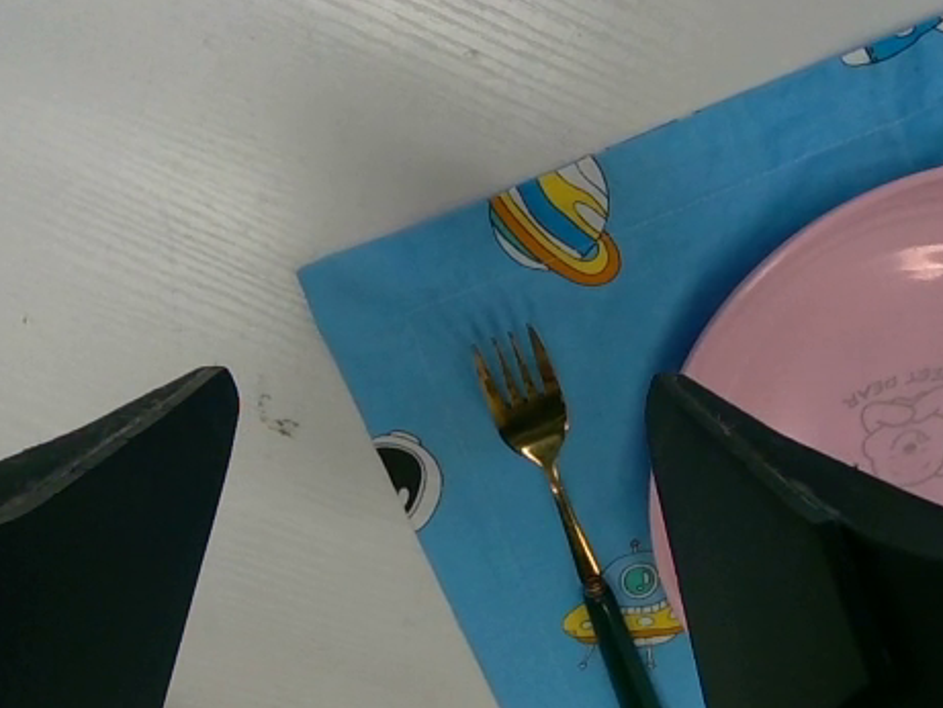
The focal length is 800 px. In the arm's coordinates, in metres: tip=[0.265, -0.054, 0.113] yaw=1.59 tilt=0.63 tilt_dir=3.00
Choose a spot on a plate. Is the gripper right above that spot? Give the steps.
Plate: pixel (929, 365)
Going straight down, the gripper lands at: (416, 267)
Offset right in the image ≈ 0.168 m
Offset up in the image ≈ -0.035 m
Image right, in the arm's axes = (cos(yaw), sin(yaw)) = (cos(1.59), sin(1.59)) = (-0.019, 1.000)
Image up, in the arm's axes = (-sin(yaw), cos(yaw)) = (-1.000, -0.019)
Move = offset right · image right + offset up · image up = 0.168 · (-0.019, 1.000) + (-0.035) · (-1.000, -0.019) = (0.032, 0.169) m
New position = tip + move = (0.265, -0.054) + (0.032, 0.169) = (0.297, 0.115) m
Distance to move = √(0.032² + 0.169²) = 0.172 m
Lined up (within 0.02 m)? 0.172 ≥ 0.02, so no
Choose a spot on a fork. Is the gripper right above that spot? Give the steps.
Fork: pixel (553, 465)
Going straight down, the gripper lands at: (416, 267)
Offset right in the image ≈ 0.045 m
Offset up in the image ≈ -0.068 m
Image right, in the arm's axes = (cos(yaw), sin(yaw)) = (cos(1.59), sin(1.59)) = (-0.019, 1.000)
Image up, in the arm's axes = (-sin(yaw), cos(yaw)) = (-1.000, -0.019)
Move = offset right · image right + offset up · image up = 0.045 · (-0.019, 1.000) + (-0.068) · (-1.000, -0.019) = (0.067, 0.046) m
New position = tip + move = (0.265, -0.054) + (0.067, 0.046) = (0.332, -0.008) m
Distance to move = √(0.067² + 0.046²) = 0.081 m
Lined up (within 0.02 m)? 0.081 ≥ 0.02, so no
